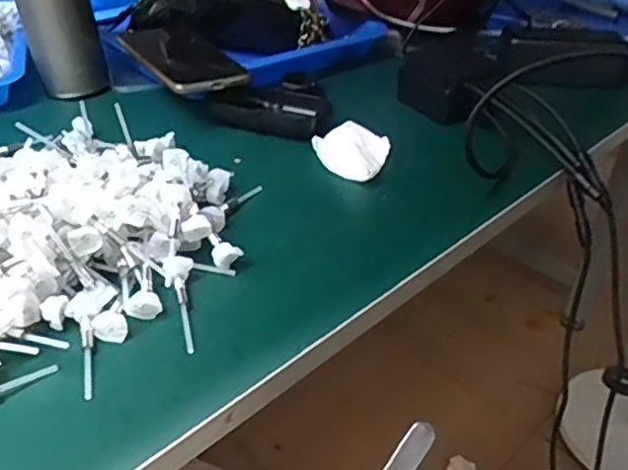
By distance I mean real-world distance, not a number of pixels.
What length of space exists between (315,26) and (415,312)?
730 millimetres

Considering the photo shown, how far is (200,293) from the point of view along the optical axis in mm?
397

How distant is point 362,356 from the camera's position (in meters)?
1.20

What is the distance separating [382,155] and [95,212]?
0.789 ft

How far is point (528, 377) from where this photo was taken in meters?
1.18

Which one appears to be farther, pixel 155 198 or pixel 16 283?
pixel 155 198

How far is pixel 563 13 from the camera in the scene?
727mm

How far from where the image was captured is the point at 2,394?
1.057 feet

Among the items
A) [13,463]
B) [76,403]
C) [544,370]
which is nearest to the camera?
[13,463]

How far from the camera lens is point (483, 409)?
3.796 feet

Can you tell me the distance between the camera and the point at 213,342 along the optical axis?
0.36 m

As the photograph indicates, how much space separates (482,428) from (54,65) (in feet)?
2.98

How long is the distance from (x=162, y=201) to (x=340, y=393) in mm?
831

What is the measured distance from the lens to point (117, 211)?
1.270ft

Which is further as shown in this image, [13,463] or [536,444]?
[536,444]

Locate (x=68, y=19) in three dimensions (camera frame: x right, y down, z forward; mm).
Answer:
(-231, -204, 600)

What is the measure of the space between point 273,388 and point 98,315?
0.357ft

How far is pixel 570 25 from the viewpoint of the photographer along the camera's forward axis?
67.2 centimetres

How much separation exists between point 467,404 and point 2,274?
97.9 cm

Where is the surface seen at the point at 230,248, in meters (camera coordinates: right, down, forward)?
(-0.054, 0.009, 0.410)

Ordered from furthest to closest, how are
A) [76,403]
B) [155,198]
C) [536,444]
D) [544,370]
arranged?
[544,370] → [536,444] → [155,198] → [76,403]

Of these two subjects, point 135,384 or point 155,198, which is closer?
point 135,384

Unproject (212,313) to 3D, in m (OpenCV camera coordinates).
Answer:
(-0.061, 0.047, 0.382)
